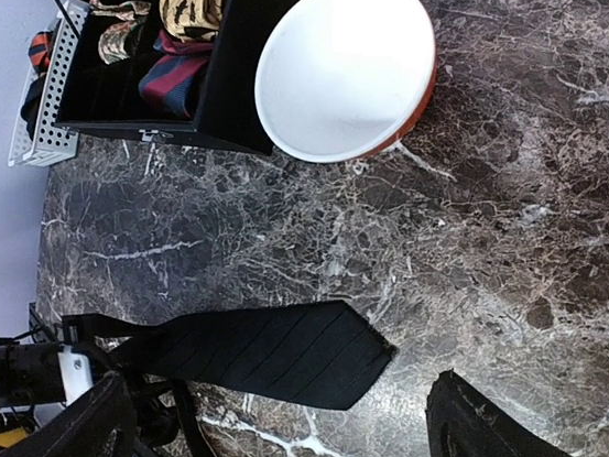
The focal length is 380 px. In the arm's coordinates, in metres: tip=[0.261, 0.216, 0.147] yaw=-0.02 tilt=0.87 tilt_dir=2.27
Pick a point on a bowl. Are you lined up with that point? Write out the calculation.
Bowl: at (347, 73)
Going straight down, the gripper lands at: (427, 325)
Offset right in the image ≈ -0.038 m
Offset up in the image ≈ 0.163 m
Image right, in the arm's axes = (cos(yaw), sin(yaw)) = (cos(-0.02), sin(-0.02)) = (1.000, -0.020)
Image up, in the arm's axes = (-sin(yaw), cos(yaw)) = (0.020, 1.000)
Move = offset right × image right + offset up × image up = -0.038 × (1.000, -0.020) + 0.163 × (0.020, 1.000) = (-0.035, 0.164) m
New position = tip + move = (0.261, 0.216) + (-0.035, 0.164) = (0.226, 0.380) m
Distance to move = √((-0.035)² + 0.164²) = 0.168 m
Lined up (within 0.02 m)? 0.168 ≥ 0.02, so no
